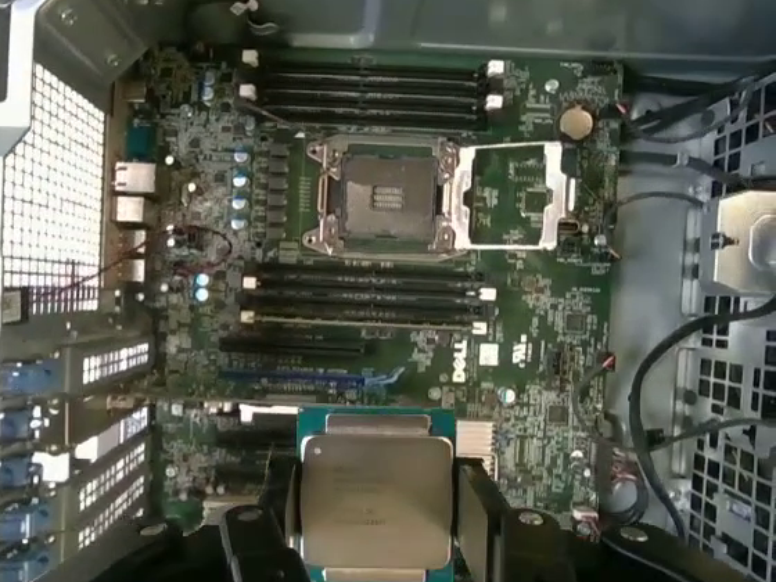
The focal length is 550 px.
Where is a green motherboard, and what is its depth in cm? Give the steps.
Location: (383, 233)
Endpoints: (160, 287), (607, 287)
Size in pixels = 607 - 160 = 447 px
Physical size ≈ 27.8 cm
Distance from the camera = focal length * physical size / size in pixels = 550 * 27.8 / 447 = 34.2 cm
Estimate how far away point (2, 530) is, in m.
0.224
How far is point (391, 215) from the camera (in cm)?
34.0
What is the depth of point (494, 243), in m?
0.342
